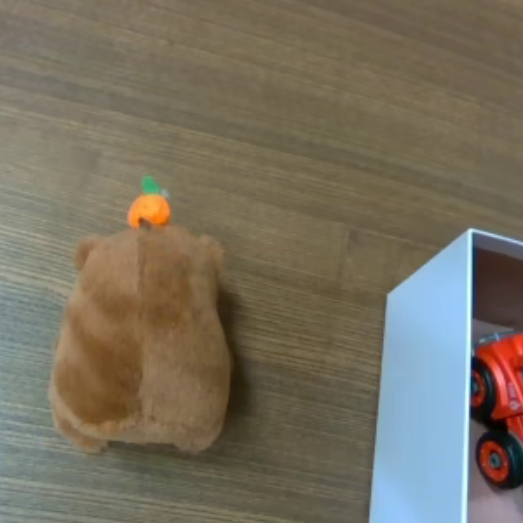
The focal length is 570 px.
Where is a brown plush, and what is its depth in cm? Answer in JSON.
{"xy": [142, 354], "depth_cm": 22.3}
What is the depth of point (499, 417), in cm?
30.5
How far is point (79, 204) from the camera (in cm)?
33.1
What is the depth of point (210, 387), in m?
0.236
